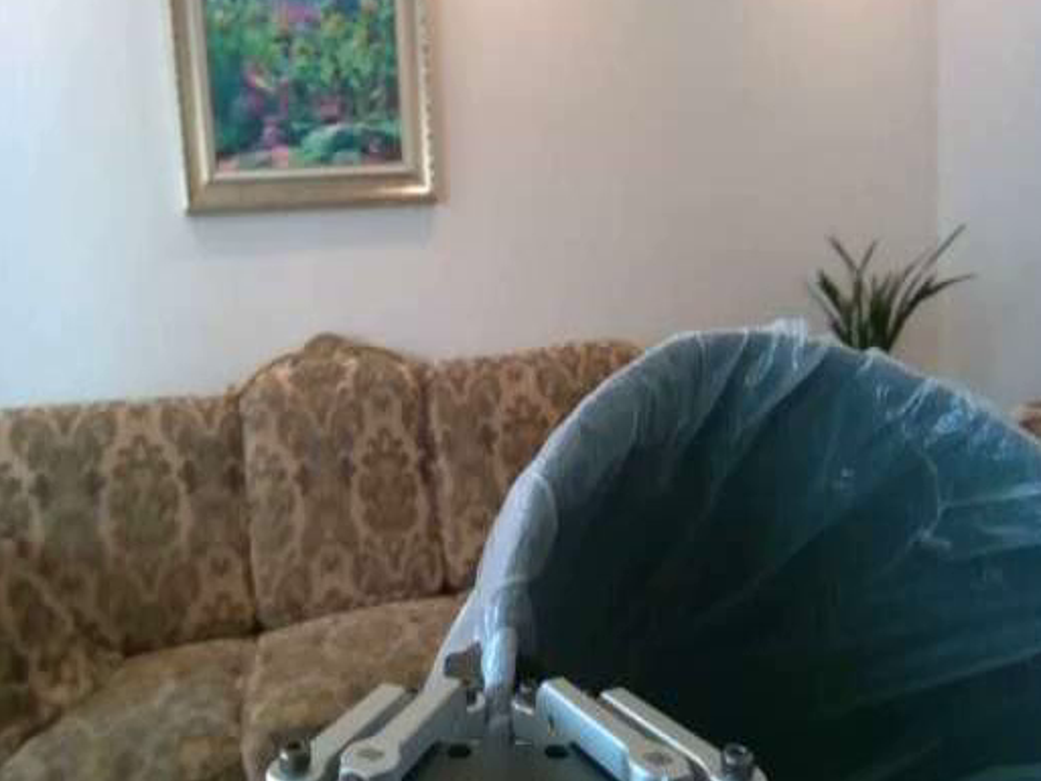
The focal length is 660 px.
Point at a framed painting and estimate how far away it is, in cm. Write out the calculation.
Pixel: (303, 80)
Edge pixels: (179, 86), (430, 73)
Apparent size = sqrt((430 - 179)**2 + (86 - 73)**2) = 251 px
Physical size ~ 79.2 cm
Distance from the camera = focal length * physical size / apparent size = 660 * 79.2 / 251 = 208.3 cm
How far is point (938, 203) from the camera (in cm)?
282.9
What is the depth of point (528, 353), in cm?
212.1
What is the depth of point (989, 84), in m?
2.637
